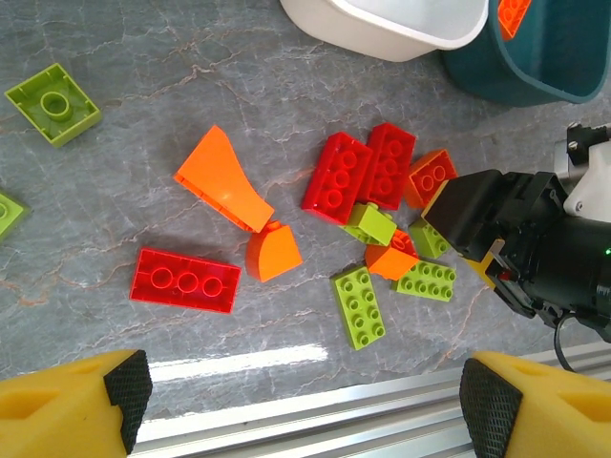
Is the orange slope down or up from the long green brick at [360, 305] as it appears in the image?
Up
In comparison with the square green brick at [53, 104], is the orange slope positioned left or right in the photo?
Right
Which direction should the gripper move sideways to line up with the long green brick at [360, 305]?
Right
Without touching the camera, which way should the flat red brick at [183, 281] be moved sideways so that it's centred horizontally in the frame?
Right
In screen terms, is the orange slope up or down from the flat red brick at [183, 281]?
Up
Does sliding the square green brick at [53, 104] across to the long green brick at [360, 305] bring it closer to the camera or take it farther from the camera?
Farther
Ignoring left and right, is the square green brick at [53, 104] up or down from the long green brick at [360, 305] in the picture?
Up
